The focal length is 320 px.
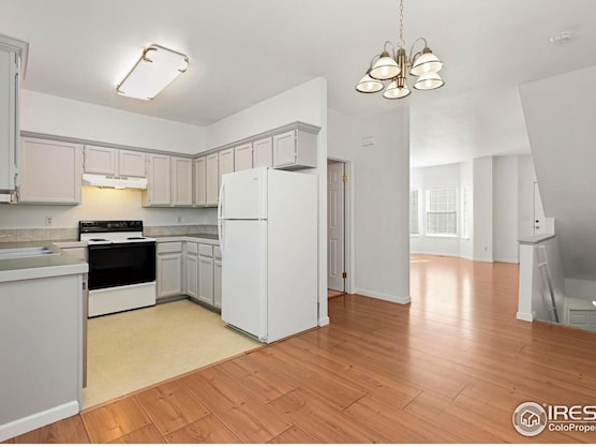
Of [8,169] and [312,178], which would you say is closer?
[8,169]

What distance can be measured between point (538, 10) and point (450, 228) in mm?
8265

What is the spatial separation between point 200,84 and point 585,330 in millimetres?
5053

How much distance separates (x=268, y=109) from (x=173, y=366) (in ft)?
10.4

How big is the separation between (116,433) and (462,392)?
2.22m

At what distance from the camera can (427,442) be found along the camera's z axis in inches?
67.9

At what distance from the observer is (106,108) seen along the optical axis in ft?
14.7

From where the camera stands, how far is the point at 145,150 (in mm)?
4713

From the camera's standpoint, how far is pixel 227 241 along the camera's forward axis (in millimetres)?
3567

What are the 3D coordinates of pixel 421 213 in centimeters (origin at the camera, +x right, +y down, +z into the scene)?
(410, -32, 1059)

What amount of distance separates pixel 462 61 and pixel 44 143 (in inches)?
189

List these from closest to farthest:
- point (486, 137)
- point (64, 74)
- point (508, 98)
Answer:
point (64, 74) < point (508, 98) < point (486, 137)

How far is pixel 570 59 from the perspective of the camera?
10.3 feet

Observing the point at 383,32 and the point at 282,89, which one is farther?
the point at 282,89

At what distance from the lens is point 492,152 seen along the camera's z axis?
7938 mm

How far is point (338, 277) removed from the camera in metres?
5.24

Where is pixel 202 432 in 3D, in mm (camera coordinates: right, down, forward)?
(-547, 1195, 1830)

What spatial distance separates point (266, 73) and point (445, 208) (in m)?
8.23

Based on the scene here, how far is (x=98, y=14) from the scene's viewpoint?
2.50 meters

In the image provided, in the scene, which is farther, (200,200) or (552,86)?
(200,200)

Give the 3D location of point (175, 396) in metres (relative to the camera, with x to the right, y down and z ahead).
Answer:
(-0.85, 1.19, 2.22)

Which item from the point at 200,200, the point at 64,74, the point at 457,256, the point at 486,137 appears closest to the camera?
the point at 64,74

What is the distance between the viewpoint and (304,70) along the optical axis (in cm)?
342
